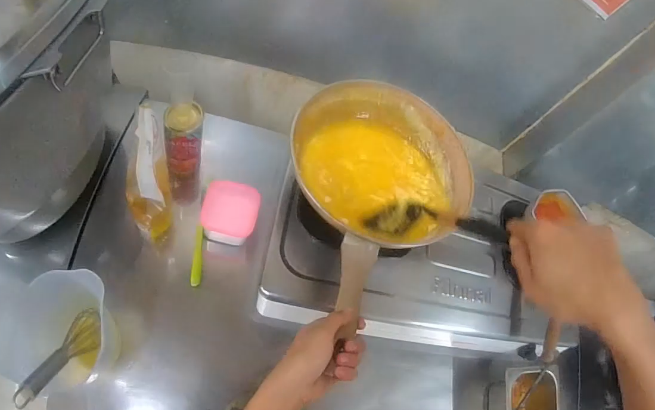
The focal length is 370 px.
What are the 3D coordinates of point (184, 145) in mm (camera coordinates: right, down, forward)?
(-256, -110, 618)

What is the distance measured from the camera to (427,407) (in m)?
0.633

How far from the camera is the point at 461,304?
2.022 feet

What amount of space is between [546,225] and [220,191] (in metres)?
0.541

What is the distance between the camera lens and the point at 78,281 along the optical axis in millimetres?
383

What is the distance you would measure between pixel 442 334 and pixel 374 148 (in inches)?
14.13

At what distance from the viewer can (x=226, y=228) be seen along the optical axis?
2.044ft

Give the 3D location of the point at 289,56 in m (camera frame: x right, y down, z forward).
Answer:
(-0.097, -0.357, 0.830)

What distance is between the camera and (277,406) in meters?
0.335

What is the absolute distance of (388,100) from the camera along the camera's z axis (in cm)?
65.3

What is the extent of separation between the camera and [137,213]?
1.879 feet

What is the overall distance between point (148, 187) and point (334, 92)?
0.351m

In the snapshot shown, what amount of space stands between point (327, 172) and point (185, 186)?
314mm

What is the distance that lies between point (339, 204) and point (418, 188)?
0.146 m

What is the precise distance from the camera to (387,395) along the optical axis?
62.0 centimetres

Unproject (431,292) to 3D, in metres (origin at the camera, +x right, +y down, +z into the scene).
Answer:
(0.183, 0.154, 0.618)

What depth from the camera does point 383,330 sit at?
622mm
